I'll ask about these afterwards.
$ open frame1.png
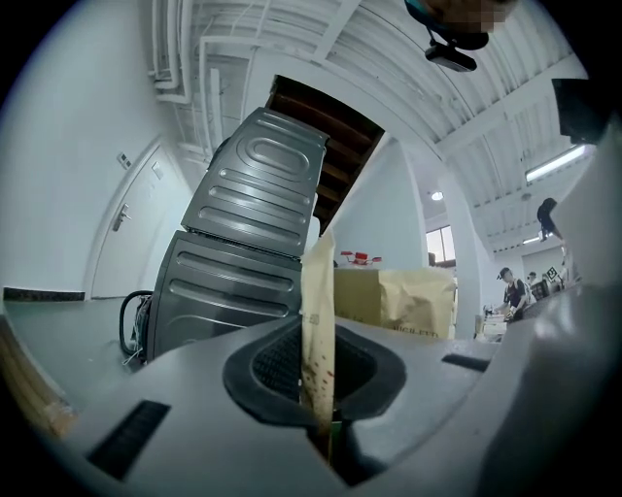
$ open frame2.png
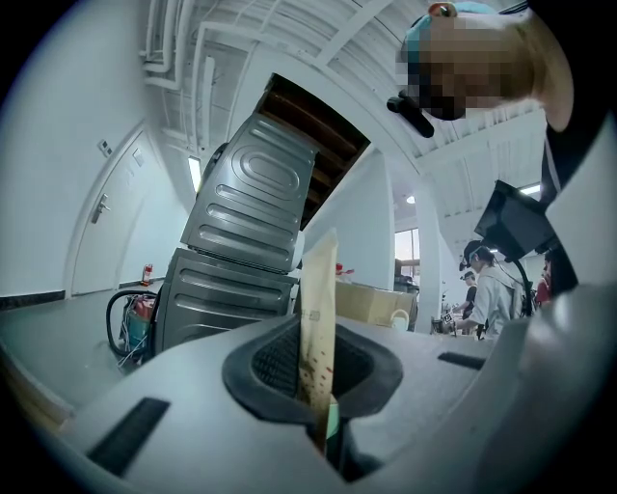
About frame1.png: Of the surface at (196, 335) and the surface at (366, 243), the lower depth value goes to the surface at (196, 335).
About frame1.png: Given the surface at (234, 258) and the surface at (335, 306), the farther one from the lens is the surface at (335, 306).
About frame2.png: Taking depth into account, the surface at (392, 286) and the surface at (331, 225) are 1.12 m apart.
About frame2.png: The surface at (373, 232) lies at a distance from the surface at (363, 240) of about 0.13 m.
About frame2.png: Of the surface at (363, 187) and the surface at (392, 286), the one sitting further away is the surface at (363, 187).
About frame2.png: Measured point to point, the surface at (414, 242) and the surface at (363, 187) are 2.74 m apart.
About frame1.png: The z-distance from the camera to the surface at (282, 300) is 0.50 m.
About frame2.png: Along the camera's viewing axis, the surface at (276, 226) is 0.65 m out.
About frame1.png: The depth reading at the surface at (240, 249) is 0.48 m.
